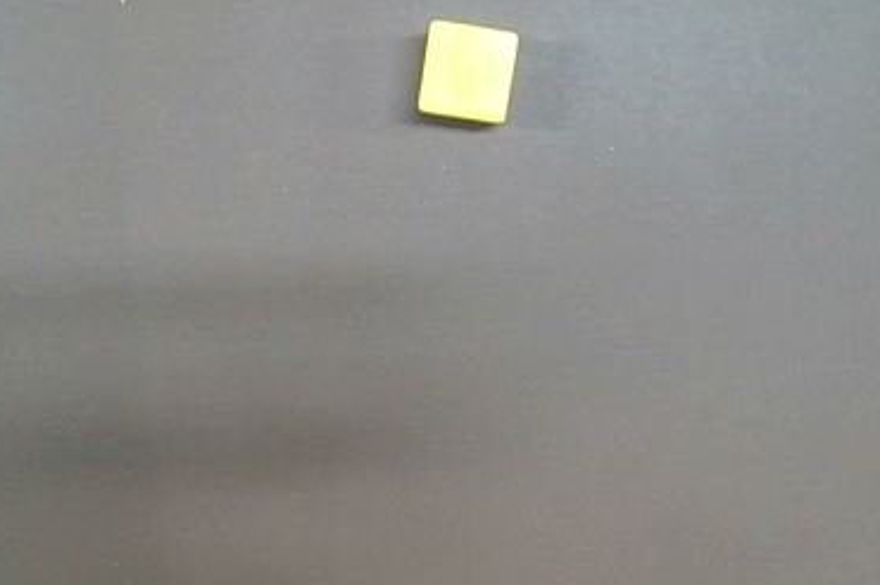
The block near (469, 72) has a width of 54 millimetres.
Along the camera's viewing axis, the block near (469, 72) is 518 millimetres out.
